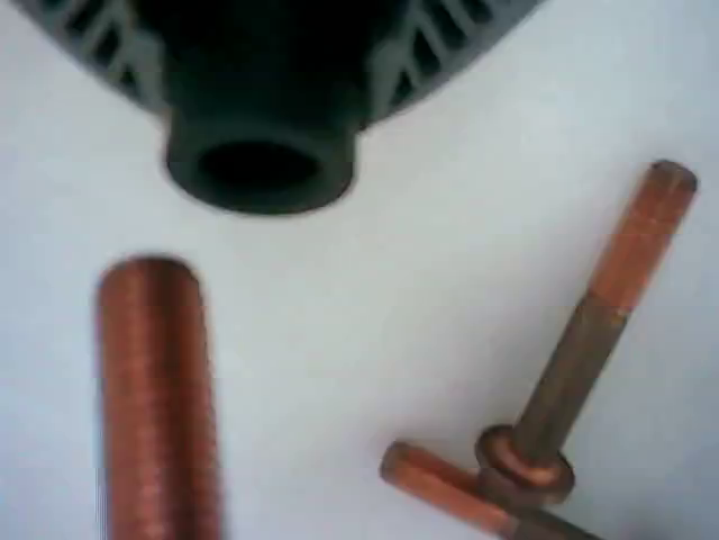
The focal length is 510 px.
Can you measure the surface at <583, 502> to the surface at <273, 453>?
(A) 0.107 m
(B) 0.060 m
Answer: A
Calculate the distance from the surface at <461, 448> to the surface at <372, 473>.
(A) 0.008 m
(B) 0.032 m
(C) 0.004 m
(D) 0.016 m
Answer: B
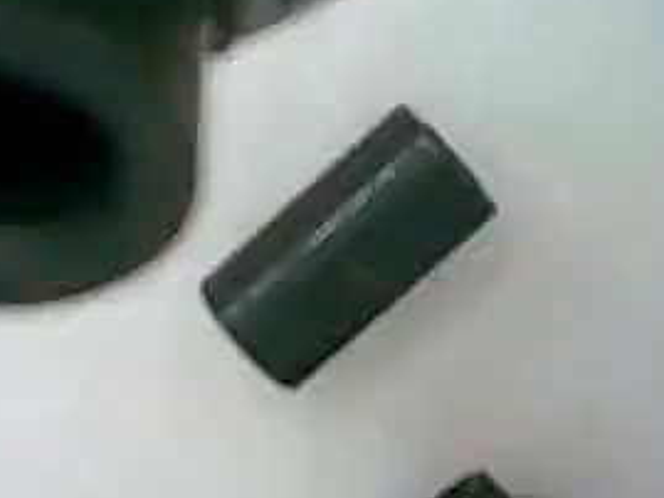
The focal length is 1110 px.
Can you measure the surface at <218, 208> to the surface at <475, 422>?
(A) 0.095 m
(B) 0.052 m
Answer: A
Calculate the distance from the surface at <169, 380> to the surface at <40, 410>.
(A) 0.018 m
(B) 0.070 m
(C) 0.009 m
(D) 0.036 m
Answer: D
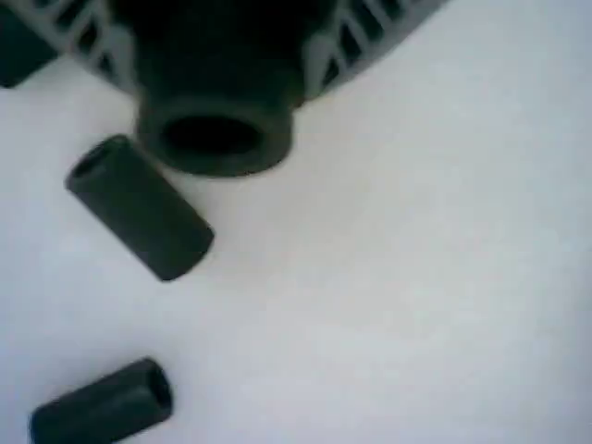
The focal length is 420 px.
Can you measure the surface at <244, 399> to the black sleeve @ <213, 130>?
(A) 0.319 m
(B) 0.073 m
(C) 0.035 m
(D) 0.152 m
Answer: D
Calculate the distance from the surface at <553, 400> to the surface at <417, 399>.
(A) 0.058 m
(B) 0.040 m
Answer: A
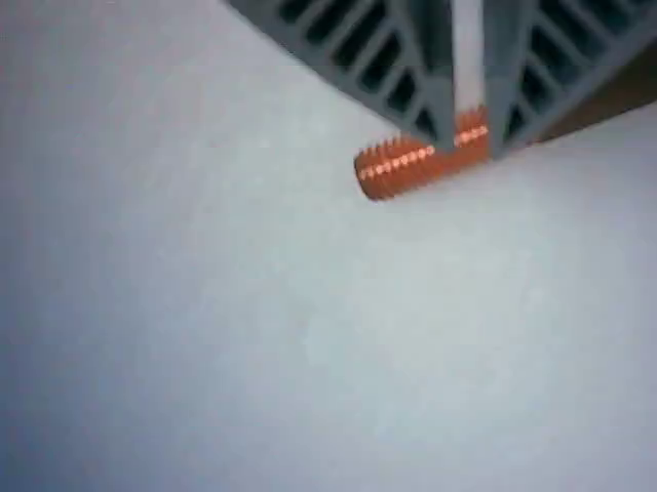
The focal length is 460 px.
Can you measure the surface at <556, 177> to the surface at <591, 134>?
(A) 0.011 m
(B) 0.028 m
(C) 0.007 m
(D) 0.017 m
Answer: B
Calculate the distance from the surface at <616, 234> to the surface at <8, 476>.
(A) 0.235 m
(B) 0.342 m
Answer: A
